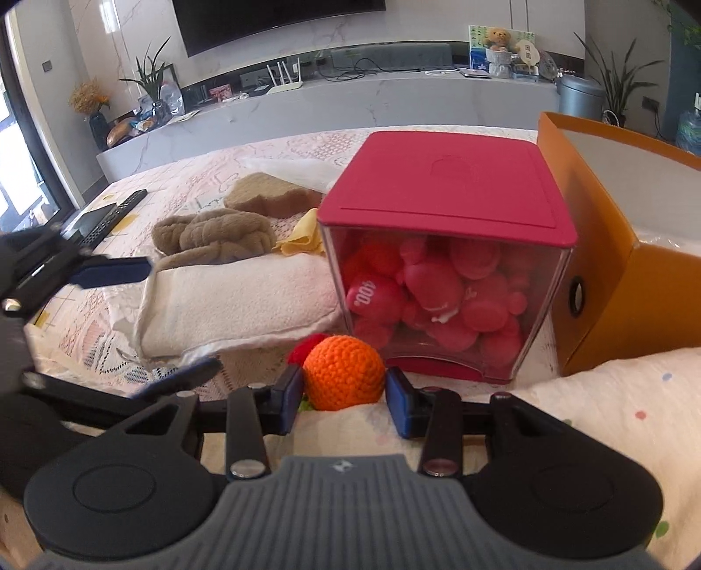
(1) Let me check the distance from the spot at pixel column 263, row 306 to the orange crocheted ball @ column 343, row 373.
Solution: Around 9.7 centimeters, point to point.
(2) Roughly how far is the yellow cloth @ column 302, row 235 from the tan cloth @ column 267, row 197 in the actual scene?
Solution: approx 9.4 centimeters
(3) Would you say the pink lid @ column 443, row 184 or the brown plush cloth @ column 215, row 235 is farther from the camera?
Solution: the brown plush cloth
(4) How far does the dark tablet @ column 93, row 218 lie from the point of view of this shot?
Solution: Estimated at 51.5 centimeters.
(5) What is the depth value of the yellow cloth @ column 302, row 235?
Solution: Around 29.8 centimeters.
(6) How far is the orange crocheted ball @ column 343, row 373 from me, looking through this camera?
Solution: It's about 11.7 centimeters away.
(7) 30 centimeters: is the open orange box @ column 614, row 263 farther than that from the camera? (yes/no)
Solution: No
